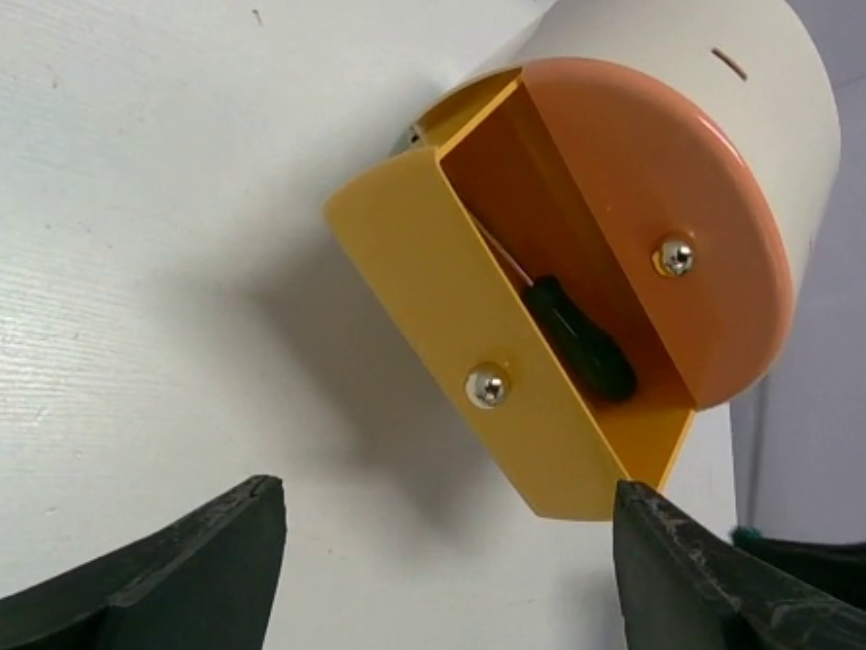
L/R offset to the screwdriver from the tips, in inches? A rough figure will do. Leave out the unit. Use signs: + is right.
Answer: 3
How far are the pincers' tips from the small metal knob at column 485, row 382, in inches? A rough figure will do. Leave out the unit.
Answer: 9
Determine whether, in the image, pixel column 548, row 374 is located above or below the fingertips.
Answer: above
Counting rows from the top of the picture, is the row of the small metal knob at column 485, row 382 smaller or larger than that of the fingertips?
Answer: smaller
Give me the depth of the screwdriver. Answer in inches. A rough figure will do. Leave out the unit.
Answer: 18
